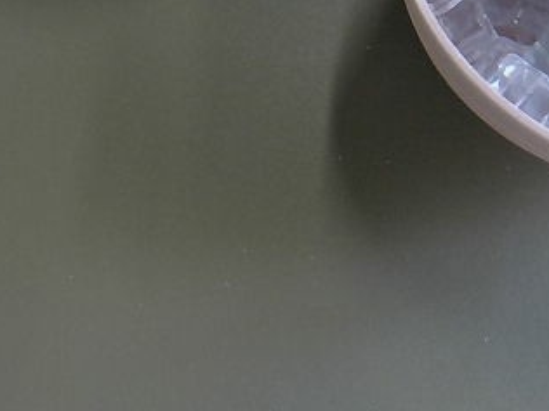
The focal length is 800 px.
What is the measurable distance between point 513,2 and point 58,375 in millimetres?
230

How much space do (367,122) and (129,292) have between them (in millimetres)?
125

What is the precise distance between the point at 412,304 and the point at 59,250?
0.150 metres

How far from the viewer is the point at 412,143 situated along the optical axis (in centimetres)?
34.7

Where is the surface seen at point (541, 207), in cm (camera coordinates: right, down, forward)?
(10.8, 0.1, 34.2)

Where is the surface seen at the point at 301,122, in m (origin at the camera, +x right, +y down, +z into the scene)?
(0.011, -0.036, 0.349)

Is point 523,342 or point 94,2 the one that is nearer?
point 523,342

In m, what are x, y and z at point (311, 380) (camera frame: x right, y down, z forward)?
(0.015, 0.071, 0.332)

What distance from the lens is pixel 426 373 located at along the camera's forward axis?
13.06 inches

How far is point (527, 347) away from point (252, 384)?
110 mm

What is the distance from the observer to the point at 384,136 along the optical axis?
1.140 ft

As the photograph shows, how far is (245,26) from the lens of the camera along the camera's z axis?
35.6 centimetres

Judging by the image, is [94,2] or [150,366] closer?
[150,366]

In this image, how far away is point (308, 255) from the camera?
1.115ft

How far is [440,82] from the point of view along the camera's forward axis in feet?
1.151

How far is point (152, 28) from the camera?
1.172 ft

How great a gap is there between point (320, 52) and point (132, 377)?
0.161 m

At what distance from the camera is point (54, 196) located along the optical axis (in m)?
0.346

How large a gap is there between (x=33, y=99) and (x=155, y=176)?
6.7 cm

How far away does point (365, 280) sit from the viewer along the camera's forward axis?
33.8 cm
